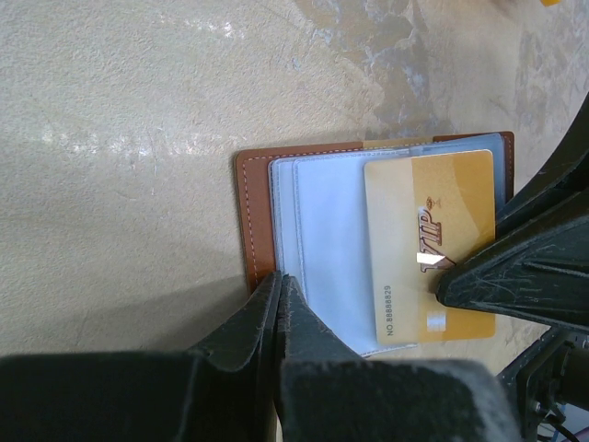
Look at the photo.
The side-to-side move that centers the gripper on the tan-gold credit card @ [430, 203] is sixty-two millimetres right.
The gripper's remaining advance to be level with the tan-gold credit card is twenty-five millimetres.
